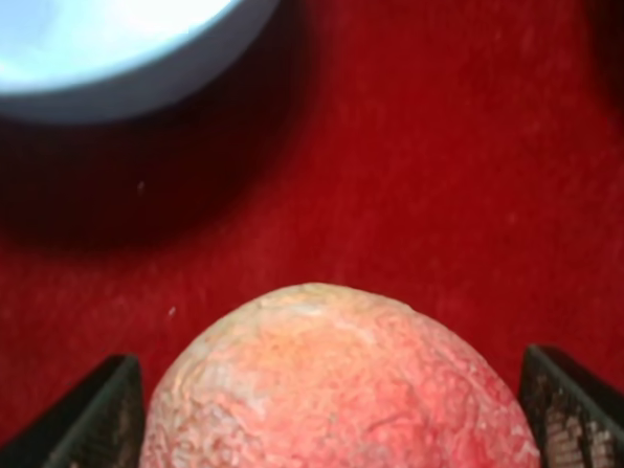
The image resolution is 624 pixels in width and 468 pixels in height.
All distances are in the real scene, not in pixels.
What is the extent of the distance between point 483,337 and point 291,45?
9.2 centimetres

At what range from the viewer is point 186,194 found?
0.536ft

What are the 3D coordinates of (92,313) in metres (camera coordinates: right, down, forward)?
(-0.055, 0.020, 0.161)

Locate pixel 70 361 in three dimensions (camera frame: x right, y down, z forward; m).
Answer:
(-0.060, 0.032, 0.160)

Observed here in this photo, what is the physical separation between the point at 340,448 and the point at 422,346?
0.073 feet

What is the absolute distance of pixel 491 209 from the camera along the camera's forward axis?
6.68 inches

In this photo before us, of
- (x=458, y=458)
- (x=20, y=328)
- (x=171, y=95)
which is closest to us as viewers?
(x=458, y=458)

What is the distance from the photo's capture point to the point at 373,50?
169 millimetres

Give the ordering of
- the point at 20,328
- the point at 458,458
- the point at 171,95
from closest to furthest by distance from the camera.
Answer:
the point at 458,458
the point at 171,95
the point at 20,328

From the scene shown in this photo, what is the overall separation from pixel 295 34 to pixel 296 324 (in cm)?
9.6

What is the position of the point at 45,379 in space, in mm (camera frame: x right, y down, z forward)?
(-66, 36, 159)

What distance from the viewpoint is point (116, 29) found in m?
0.161

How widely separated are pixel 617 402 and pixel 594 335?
0.078 m

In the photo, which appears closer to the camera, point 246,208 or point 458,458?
point 458,458

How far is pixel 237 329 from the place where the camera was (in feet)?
0.329

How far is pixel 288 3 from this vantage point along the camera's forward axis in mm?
167

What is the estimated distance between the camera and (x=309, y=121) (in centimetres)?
16.7

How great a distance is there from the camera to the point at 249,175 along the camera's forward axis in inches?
6.49

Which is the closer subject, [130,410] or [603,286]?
[130,410]

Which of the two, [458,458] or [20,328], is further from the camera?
[20,328]

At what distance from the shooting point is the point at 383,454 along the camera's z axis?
0.084 m

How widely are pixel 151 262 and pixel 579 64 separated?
125mm

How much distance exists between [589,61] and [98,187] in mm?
133
